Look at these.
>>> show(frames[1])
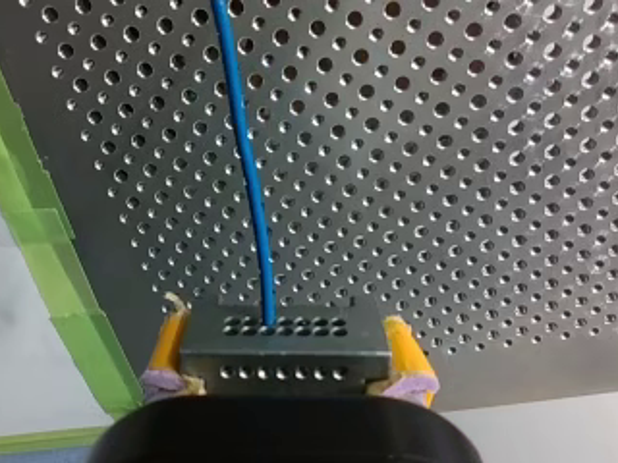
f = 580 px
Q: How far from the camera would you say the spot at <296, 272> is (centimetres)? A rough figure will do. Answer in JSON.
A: {"answer_cm": 41}
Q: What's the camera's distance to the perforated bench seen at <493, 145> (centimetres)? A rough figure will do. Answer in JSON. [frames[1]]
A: {"answer_cm": 35}
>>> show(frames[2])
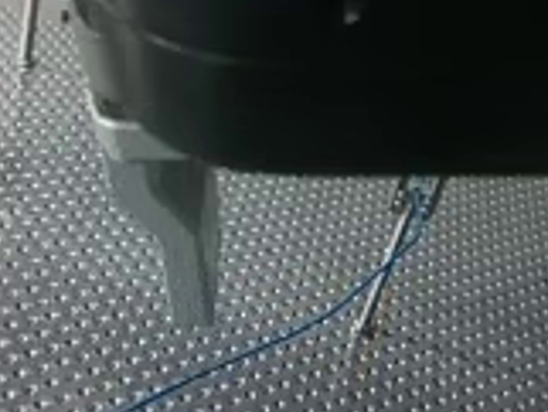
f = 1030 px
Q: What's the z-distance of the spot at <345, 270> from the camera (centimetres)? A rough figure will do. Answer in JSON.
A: {"answer_cm": 82}
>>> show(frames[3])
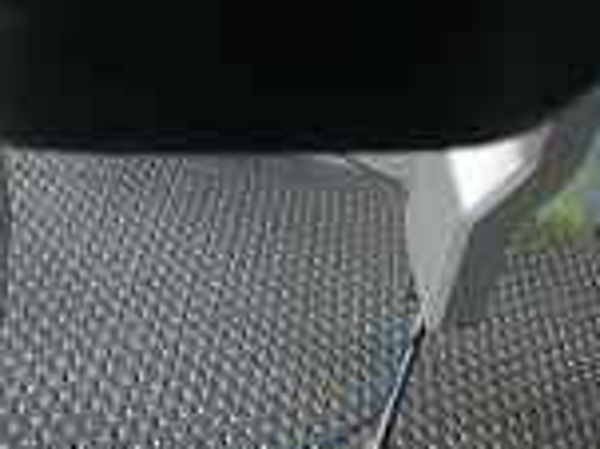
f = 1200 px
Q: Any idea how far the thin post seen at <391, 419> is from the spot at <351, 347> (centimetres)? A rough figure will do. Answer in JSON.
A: {"answer_cm": 11}
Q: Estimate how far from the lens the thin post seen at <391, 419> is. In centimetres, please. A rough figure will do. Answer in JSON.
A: {"answer_cm": 72}
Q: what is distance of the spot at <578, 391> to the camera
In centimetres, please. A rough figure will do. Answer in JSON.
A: {"answer_cm": 84}
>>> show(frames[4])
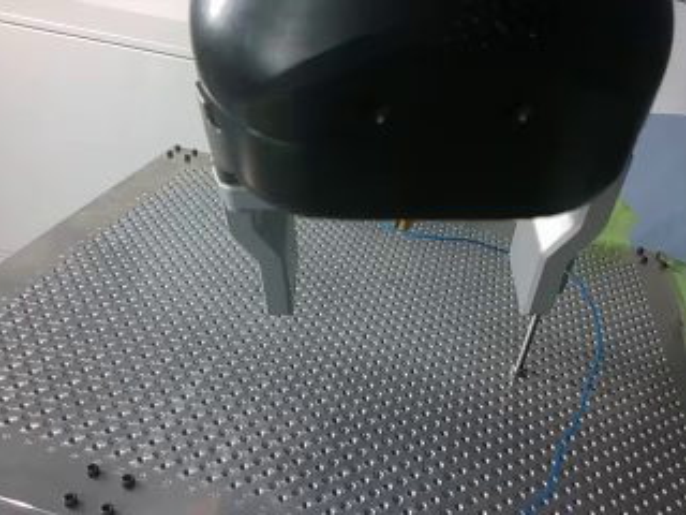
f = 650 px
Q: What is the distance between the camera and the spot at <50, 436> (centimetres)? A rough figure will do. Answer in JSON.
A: {"answer_cm": 54}
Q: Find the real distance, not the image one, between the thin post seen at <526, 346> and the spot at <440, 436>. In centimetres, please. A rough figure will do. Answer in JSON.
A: {"answer_cm": 15}
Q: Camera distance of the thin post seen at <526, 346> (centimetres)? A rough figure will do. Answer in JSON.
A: {"answer_cm": 69}
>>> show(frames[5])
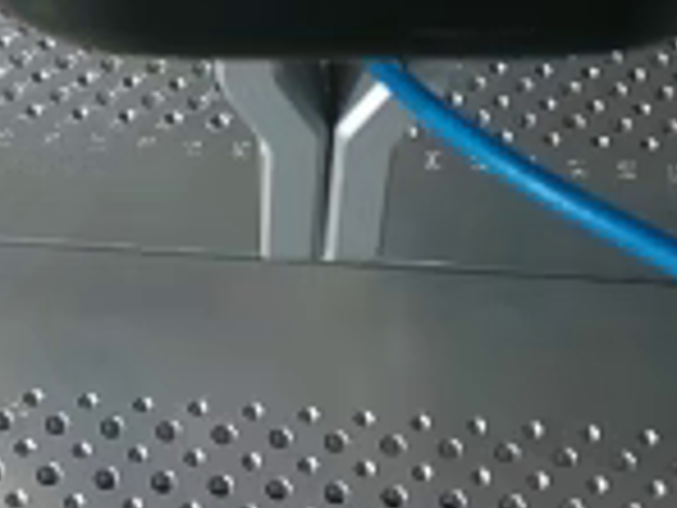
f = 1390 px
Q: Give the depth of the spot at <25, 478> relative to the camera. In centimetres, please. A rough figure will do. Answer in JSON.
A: {"answer_cm": 48}
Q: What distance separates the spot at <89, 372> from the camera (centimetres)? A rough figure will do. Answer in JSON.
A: {"answer_cm": 51}
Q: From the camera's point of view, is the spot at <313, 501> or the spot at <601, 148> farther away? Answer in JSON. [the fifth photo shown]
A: {"answer": "spot at <601, 148>"}
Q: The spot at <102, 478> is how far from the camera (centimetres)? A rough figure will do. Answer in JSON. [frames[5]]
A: {"answer_cm": 48}
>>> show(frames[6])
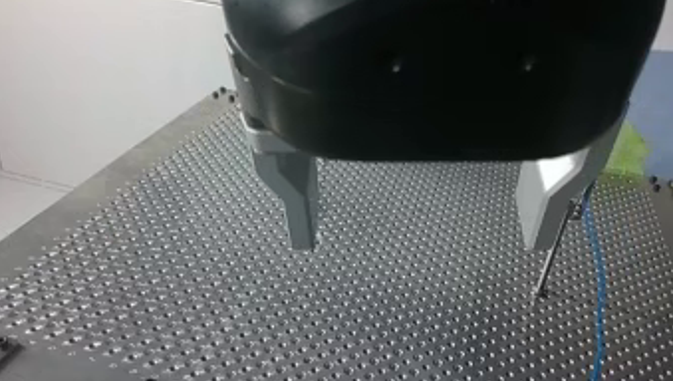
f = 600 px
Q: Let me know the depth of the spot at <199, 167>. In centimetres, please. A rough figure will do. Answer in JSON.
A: {"answer_cm": 87}
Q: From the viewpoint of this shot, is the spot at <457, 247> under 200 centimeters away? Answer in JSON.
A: {"answer": true}
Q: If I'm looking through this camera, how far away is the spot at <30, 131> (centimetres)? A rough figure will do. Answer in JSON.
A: {"answer_cm": 199}
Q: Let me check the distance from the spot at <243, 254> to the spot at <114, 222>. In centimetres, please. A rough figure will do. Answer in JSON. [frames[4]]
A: {"answer_cm": 18}
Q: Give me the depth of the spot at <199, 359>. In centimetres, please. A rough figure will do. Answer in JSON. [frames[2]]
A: {"answer_cm": 68}
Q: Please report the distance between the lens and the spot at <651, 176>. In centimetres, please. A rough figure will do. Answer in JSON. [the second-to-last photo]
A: {"answer_cm": 58}
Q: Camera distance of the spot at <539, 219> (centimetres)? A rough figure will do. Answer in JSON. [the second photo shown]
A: {"answer_cm": 98}
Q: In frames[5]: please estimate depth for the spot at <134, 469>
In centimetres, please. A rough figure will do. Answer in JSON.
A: {"answer_cm": 48}
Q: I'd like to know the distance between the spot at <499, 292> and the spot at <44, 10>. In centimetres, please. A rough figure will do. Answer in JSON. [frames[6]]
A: {"answer_cm": 157}
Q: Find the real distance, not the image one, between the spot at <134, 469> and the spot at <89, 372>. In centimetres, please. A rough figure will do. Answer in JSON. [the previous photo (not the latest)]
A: {"answer_cm": 4}
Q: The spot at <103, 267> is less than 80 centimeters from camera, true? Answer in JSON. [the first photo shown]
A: {"answer": true}
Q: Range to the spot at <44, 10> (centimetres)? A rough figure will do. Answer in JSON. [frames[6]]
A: {"answer_cm": 174}
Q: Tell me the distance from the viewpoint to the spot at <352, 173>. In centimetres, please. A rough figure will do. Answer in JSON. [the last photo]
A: {"answer_cm": 90}
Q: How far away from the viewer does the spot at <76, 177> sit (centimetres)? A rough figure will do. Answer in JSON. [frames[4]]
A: {"answer_cm": 179}
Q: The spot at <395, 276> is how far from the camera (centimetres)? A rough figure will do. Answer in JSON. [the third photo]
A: {"answer_cm": 92}
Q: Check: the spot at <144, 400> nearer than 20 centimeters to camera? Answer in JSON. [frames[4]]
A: {"answer": false}
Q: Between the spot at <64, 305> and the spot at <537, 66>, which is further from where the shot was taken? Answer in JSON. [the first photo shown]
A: {"answer": "spot at <64, 305>"}
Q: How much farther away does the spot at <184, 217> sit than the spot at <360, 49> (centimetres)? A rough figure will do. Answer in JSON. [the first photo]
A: {"answer_cm": 6}
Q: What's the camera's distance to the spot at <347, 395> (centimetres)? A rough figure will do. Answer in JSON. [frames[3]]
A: {"answer_cm": 77}
